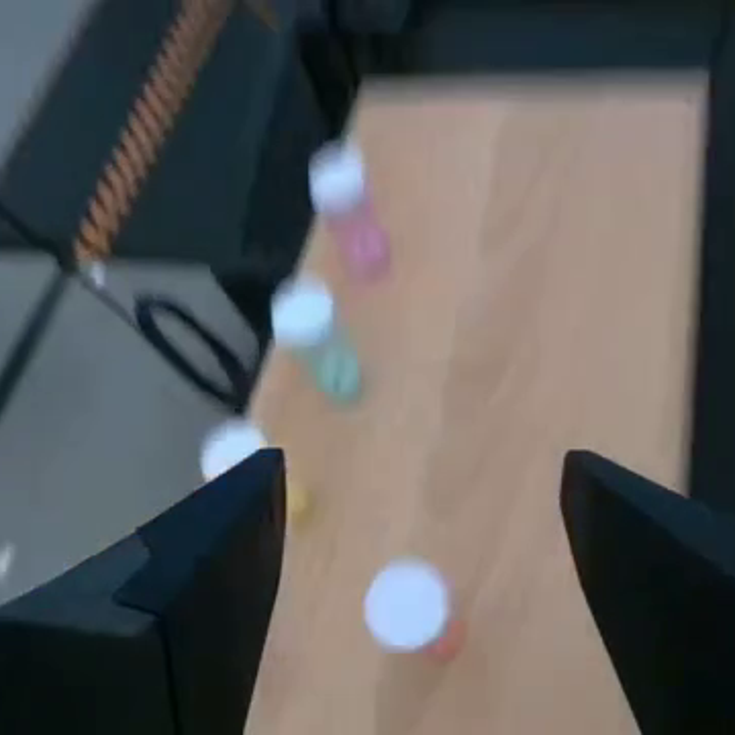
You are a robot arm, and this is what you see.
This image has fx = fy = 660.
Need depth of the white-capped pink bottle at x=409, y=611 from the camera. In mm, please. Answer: 208 mm
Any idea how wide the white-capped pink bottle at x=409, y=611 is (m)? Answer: 0.026 m
